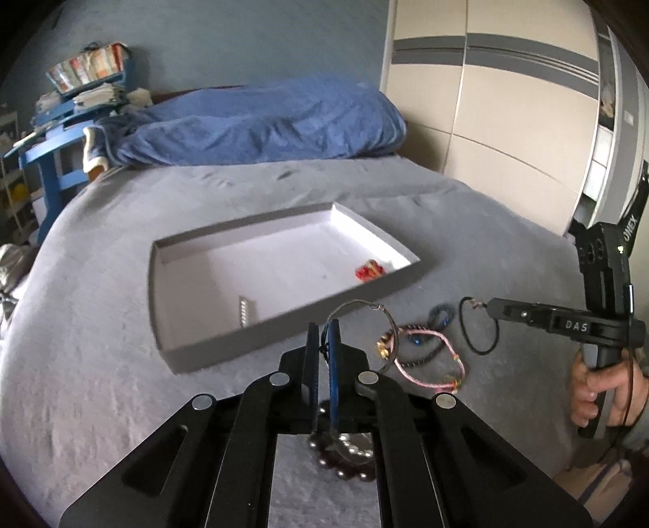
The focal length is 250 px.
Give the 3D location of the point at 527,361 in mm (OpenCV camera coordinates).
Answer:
(232, 106, 201)

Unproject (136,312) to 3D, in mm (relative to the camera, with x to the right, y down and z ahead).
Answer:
(-212, 50, 220)

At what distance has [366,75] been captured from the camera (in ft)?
5.21

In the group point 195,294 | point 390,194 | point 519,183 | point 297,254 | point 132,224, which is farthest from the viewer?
point 519,183

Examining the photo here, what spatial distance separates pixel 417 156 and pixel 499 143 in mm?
688

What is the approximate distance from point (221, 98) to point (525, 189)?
61.28 inches

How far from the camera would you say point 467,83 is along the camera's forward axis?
1.01 metres

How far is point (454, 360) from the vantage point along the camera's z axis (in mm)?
210

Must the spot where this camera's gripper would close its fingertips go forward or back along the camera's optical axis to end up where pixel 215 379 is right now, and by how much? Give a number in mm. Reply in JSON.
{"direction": "forward", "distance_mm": 49}

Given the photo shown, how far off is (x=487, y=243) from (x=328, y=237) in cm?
33.1

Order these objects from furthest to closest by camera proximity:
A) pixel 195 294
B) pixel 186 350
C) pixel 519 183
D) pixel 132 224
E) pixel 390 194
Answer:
pixel 519 183, pixel 390 194, pixel 132 224, pixel 195 294, pixel 186 350

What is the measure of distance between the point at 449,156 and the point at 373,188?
1.12 meters

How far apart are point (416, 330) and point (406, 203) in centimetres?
40.7

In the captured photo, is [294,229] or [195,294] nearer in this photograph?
[195,294]

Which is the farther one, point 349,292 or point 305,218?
point 305,218

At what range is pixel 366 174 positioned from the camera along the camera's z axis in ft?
2.43

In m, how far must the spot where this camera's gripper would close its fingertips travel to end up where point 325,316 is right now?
0.11

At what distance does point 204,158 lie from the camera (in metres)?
0.79

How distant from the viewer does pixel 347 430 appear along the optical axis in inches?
2.55

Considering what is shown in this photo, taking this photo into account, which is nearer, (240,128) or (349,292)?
(349,292)

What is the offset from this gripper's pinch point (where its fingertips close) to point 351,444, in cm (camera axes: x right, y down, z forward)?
(2.0, 9.0, 1.5)

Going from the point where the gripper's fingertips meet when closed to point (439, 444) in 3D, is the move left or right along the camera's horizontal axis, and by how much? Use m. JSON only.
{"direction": "right", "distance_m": 0.033}

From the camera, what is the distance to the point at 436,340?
0.766 feet

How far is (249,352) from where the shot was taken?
206 millimetres

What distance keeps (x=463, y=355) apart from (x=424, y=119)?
1.77 m

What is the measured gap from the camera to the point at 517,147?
0.89m

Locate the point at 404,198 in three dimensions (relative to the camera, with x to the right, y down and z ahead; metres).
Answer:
(0.202, -0.178, 0.593)
